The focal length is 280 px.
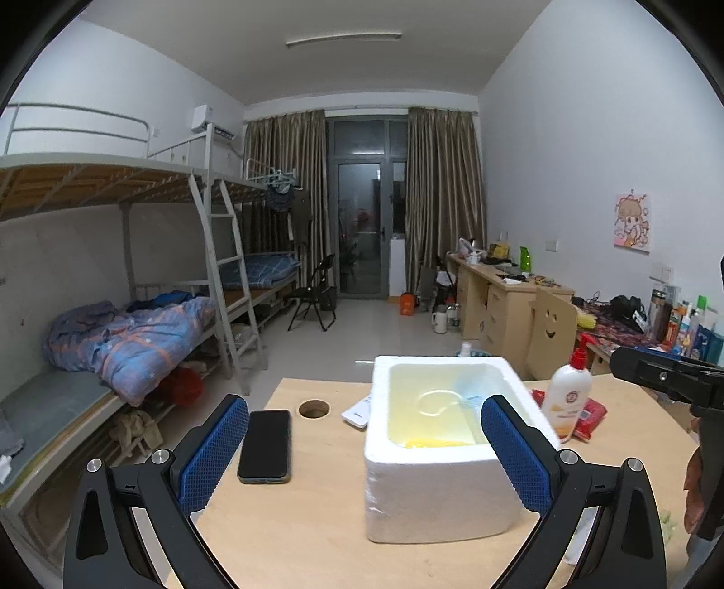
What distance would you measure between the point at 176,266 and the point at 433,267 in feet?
9.807

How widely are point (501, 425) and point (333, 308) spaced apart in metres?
3.351

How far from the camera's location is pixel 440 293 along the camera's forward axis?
3099 millimetres

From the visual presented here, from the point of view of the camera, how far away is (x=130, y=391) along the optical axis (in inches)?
32.20

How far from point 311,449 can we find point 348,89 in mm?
4182

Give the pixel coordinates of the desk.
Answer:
(317, 521)

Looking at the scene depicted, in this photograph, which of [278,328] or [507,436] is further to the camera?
[278,328]

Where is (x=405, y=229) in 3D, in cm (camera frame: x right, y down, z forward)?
(54.9, -113.2, 352.7)

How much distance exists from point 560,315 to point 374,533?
1047mm

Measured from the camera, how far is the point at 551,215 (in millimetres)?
1747

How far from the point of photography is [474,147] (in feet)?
9.977

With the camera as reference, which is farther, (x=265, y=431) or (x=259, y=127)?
(x=259, y=127)

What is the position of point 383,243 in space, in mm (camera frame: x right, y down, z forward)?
(260, -981, 3713)

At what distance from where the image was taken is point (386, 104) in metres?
2.995

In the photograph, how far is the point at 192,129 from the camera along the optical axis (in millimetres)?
2135

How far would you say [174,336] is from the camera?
1119 mm

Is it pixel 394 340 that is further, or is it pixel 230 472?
pixel 394 340

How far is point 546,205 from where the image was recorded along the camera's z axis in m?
1.801
